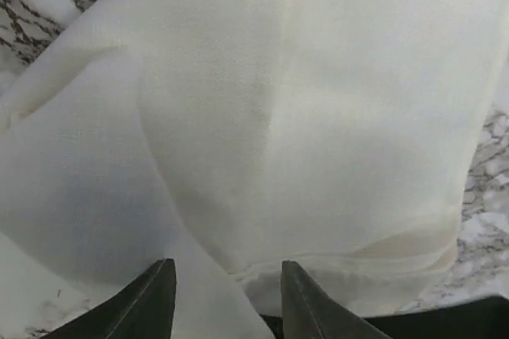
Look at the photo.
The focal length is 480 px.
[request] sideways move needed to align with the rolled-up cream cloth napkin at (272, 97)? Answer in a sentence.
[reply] Relative to the jaws, the side-to-side position of the rolled-up cream cloth napkin at (272, 97) is 1.6 cm right.
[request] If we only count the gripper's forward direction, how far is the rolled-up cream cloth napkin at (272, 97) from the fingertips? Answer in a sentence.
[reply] Along the tool axis, the rolled-up cream cloth napkin at (272, 97) sits beyond the tool tip by 6.8 cm.
